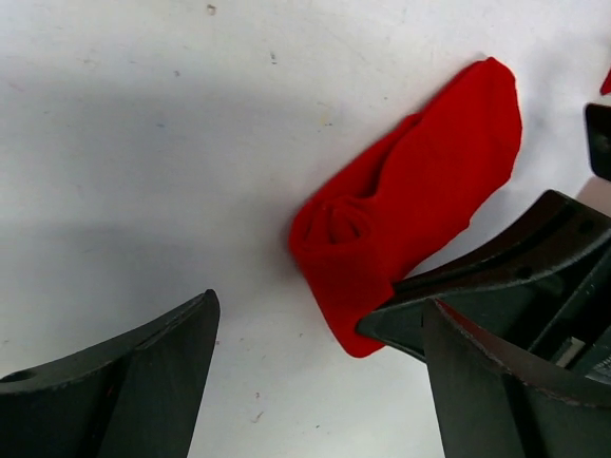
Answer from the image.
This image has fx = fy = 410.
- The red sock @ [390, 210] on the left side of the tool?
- no
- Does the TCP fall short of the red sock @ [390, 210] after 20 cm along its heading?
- no
